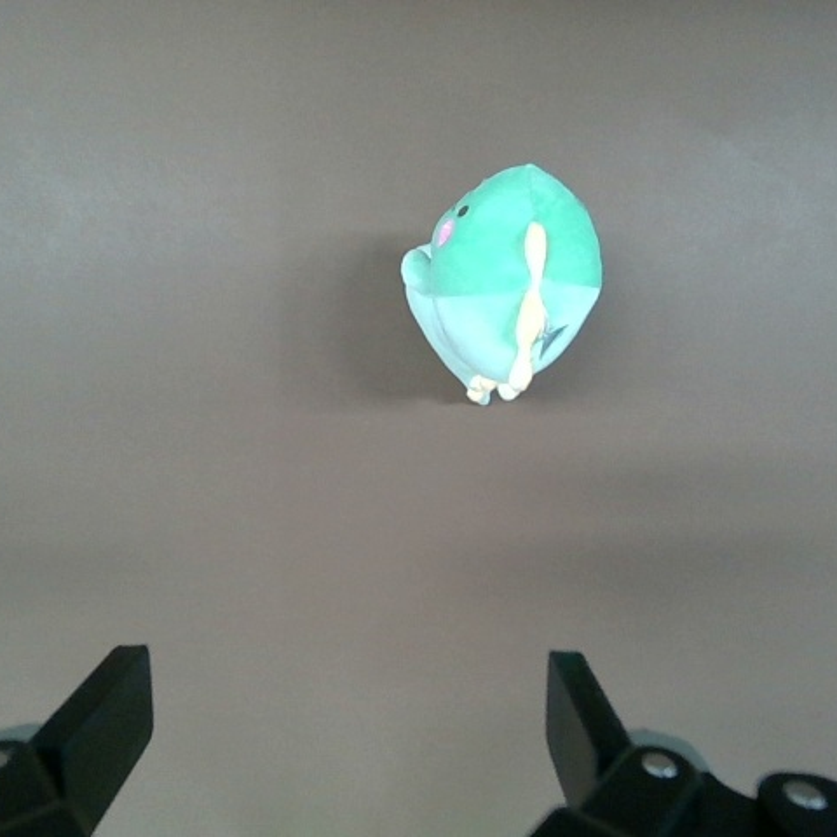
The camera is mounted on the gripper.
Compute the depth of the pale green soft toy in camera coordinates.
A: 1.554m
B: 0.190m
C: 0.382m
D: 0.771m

C

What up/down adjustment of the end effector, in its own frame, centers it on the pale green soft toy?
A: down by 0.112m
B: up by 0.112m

B

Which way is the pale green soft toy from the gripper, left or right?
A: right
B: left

A

